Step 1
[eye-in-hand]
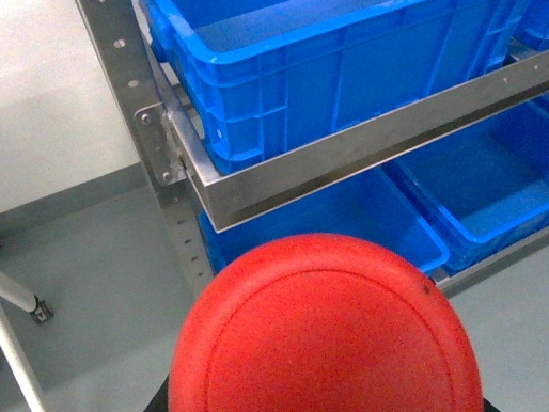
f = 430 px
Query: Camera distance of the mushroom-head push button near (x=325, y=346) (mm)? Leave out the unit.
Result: 75
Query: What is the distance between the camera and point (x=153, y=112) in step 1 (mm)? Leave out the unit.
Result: 521
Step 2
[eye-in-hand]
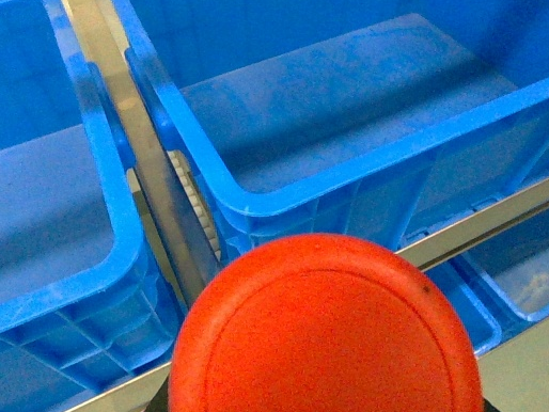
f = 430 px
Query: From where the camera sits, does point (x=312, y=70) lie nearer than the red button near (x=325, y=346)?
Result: nope
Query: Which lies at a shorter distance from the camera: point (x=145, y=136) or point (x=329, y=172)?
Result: point (x=329, y=172)
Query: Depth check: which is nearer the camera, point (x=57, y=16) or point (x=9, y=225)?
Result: point (x=57, y=16)
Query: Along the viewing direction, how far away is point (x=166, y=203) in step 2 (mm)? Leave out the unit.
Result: 407
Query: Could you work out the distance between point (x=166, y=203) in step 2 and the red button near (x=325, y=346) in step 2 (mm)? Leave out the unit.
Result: 356
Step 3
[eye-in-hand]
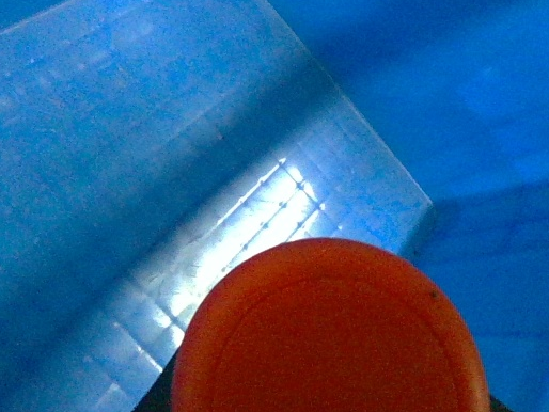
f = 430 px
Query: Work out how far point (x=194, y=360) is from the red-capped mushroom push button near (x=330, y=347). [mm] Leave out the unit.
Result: 20
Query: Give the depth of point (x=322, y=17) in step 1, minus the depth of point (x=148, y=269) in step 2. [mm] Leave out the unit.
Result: 409
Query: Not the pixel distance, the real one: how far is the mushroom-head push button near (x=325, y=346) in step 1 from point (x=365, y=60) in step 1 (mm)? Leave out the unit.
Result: 423
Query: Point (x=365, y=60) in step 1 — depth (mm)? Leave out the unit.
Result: 450
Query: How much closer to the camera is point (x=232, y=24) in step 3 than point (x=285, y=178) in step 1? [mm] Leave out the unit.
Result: 208
